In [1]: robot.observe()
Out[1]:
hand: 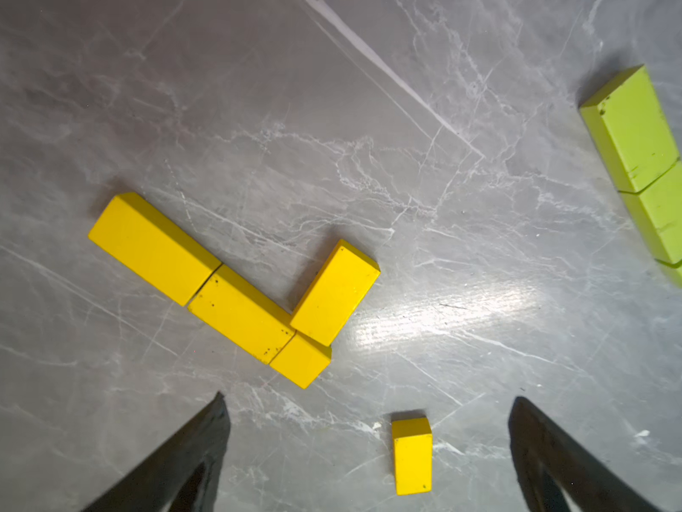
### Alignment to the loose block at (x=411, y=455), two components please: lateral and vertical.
31 mm right; 148 mm down

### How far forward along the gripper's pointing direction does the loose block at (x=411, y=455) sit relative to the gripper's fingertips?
71 mm

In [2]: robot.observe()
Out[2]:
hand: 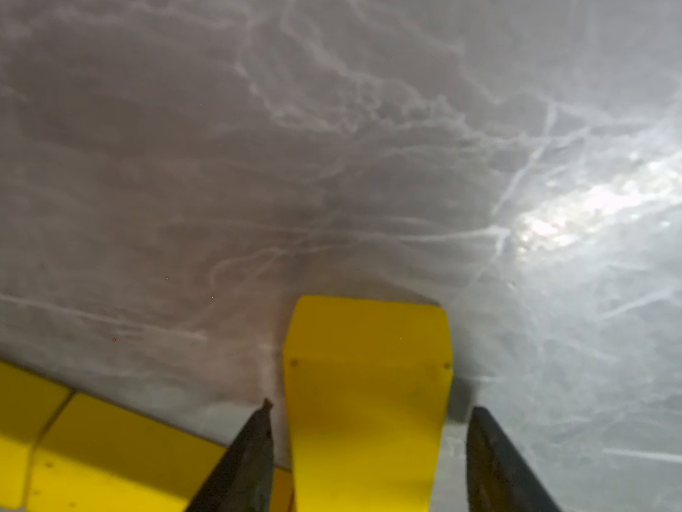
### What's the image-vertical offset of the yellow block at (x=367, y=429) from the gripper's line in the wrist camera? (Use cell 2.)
12 mm up

